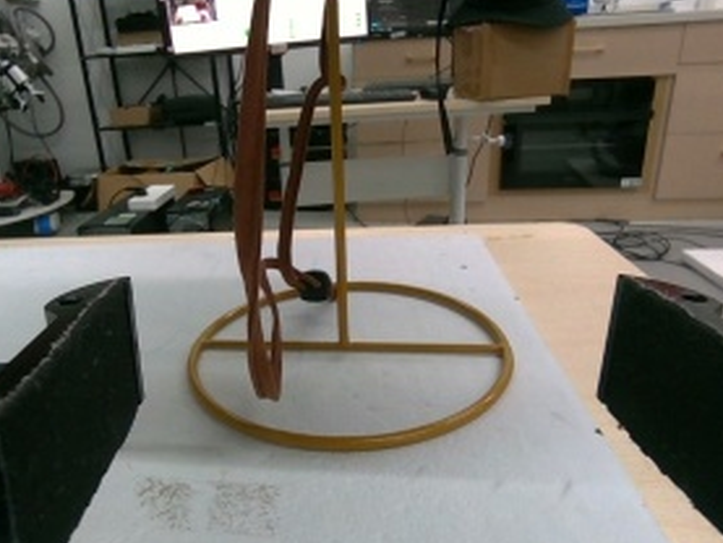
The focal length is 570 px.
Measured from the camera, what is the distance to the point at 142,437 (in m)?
0.247

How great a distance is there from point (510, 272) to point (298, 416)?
0.236 meters

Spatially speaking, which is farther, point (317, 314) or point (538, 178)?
point (538, 178)

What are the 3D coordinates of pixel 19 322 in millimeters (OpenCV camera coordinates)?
(-226, 34, 355)

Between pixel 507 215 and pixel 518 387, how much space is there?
2.571 metres

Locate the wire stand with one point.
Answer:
[348, 348]

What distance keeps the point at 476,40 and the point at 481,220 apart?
139.3cm

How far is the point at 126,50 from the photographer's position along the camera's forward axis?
3.007 m

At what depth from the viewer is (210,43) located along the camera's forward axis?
1705mm

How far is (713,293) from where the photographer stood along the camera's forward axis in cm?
201.6

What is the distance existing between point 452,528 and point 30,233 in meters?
3.086

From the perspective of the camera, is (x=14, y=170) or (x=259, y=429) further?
(x=14, y=170)

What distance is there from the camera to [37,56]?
3.028m

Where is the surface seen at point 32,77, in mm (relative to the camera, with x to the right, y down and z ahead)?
(-1760, -1044, 2901)

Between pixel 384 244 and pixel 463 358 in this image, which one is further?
pixel 384 244

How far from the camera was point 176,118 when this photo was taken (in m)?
3.083

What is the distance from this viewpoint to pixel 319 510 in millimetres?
208

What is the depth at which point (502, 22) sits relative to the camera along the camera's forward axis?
143.4 centimetres
